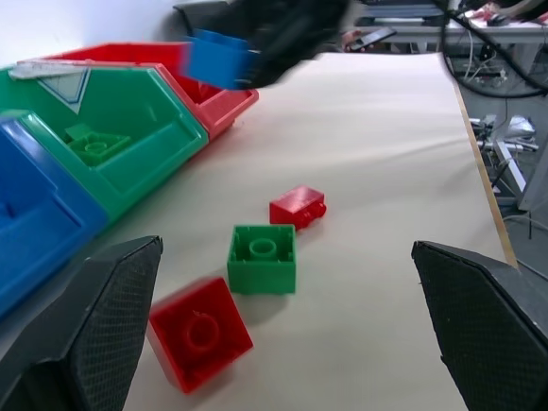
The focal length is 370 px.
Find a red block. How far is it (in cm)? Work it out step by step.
Position in the image: (196, 330)
Edge pixels: (157, 354), (238, 313)
Apparent span = sqrt((238 - 157)^2 + (354 - 313)^2) = 91 px
Actual span ≈ 3.5 cm
Distance from the camera = focal length * actual span / apparent span = 370 * 3.5 / 91 = 14.2 cm
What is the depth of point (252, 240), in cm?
19.8
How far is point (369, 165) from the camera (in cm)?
31.0
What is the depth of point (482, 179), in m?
0.284
